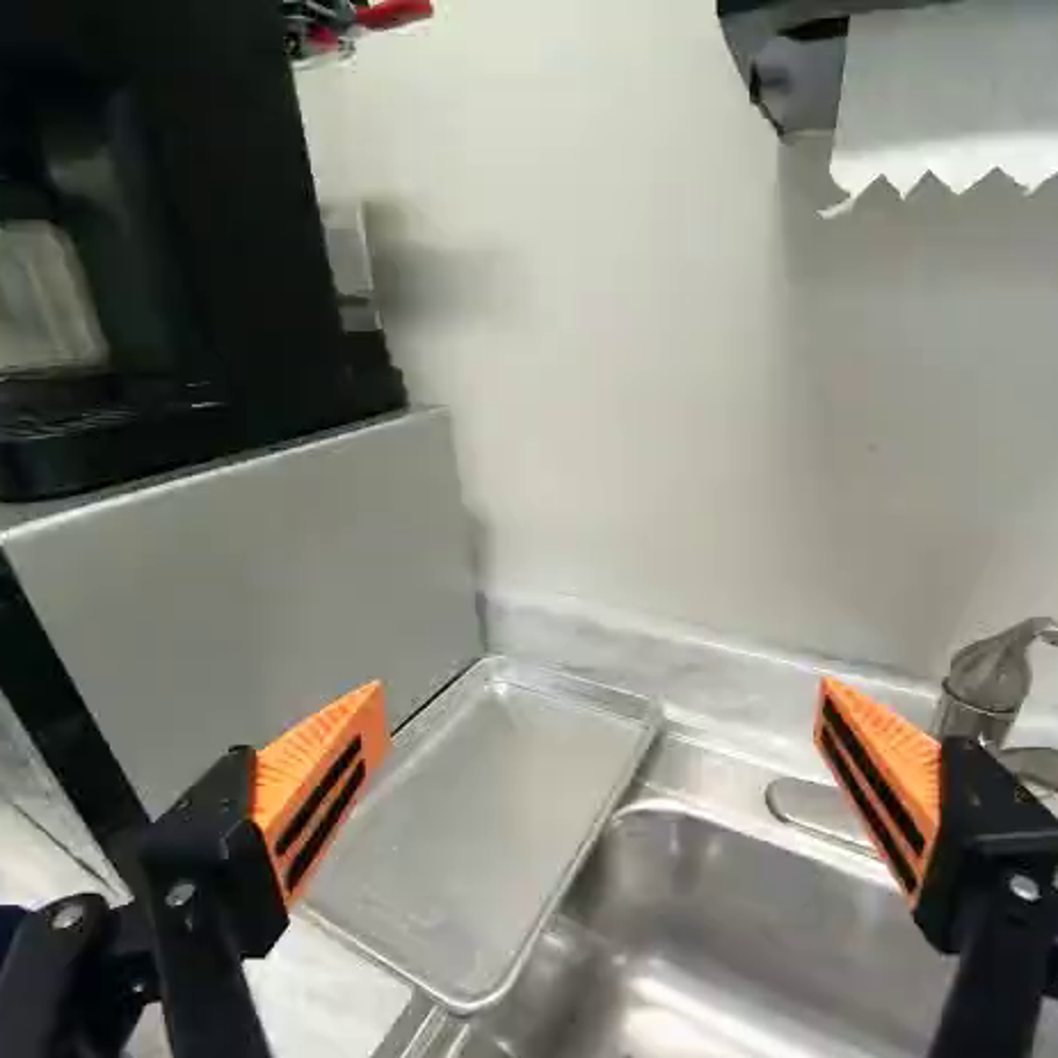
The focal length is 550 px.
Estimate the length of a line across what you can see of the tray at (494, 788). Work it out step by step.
Physical size: about 32.1 cm
Edges: (390, 967), (561, 676)
Apparent size = sqrt((561 - 390)^2 + (967 - 676)^2) = 338 px
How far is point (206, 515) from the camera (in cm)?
34.6
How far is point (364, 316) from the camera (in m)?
0.48
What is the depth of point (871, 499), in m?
0.47
